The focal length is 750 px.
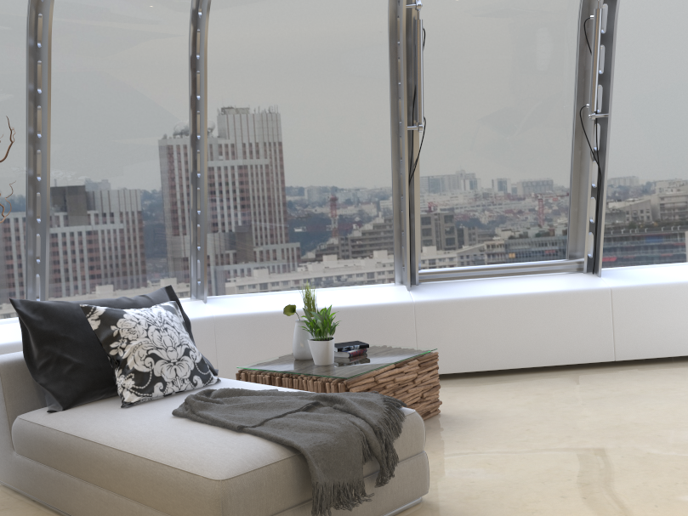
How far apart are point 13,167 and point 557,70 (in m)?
4.10

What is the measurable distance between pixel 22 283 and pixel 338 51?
2896mm

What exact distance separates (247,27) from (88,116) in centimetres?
134

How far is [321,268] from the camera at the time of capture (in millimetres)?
6255

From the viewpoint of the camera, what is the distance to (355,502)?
3047mm

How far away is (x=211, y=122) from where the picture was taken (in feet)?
19.0

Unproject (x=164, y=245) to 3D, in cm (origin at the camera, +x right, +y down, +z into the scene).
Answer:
(-142, -10, 593)

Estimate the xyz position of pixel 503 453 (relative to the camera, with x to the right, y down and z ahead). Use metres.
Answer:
(0.84, 1.03, 4.03)

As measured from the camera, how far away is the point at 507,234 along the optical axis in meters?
6.30

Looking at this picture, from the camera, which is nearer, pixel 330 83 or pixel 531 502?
pixel 531 502

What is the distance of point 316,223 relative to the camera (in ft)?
20.1

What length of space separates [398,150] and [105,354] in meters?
3.00

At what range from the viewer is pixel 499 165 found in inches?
240

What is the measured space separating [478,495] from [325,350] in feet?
4.59

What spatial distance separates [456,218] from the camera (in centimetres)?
622

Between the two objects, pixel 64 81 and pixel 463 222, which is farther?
pixel 463 222

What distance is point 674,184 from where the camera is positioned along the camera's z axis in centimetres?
629

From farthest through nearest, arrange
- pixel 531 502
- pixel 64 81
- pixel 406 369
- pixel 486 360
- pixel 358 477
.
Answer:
pixel 486 360
pixel 64 81
pixel 406 369
pixel 531 502
pixel 358 477

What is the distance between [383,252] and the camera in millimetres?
6258

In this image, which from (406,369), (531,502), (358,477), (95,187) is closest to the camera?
(358,477)

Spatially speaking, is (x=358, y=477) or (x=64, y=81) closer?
(x=358, y=477)

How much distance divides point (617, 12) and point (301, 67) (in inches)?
91.6

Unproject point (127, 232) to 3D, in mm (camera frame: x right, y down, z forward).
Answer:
(-1660, -195, 5709)
